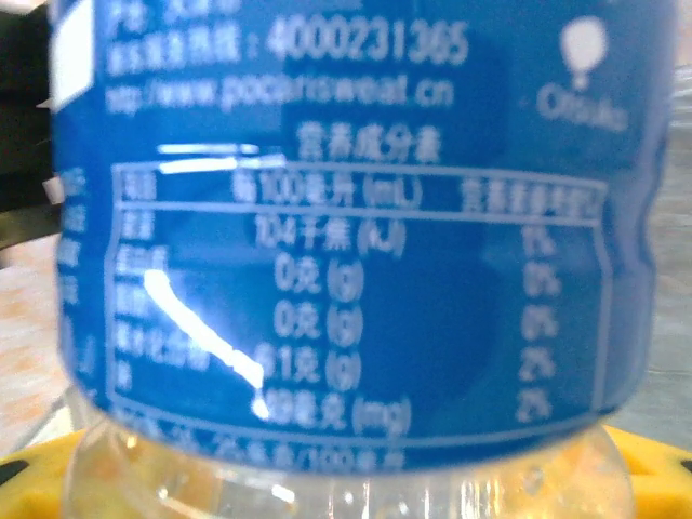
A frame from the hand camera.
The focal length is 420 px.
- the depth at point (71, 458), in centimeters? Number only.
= 6.4
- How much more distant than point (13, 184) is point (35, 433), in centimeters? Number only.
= 54.2
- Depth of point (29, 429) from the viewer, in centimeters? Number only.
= 66.0
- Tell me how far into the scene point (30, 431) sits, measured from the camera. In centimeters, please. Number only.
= 65.8
